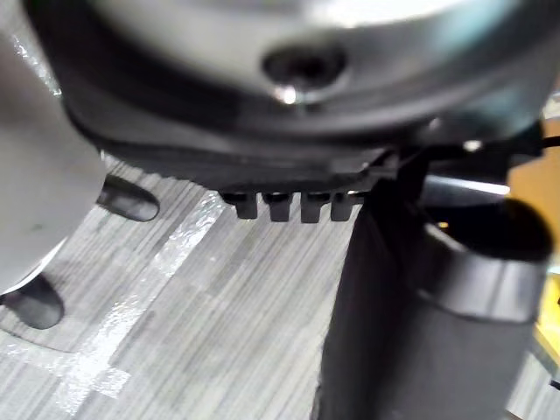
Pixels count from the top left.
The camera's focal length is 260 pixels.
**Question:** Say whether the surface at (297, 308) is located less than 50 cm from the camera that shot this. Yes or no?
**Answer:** no

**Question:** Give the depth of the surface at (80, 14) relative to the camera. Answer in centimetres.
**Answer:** 3.8 cm

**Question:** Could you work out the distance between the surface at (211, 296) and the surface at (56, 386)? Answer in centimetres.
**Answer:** 36.2 cm

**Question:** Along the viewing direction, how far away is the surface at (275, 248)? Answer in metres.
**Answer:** 0.699 m

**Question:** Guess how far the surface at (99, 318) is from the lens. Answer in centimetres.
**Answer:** 56.8 cm

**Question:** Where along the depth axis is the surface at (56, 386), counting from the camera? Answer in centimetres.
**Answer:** 54.9 cm

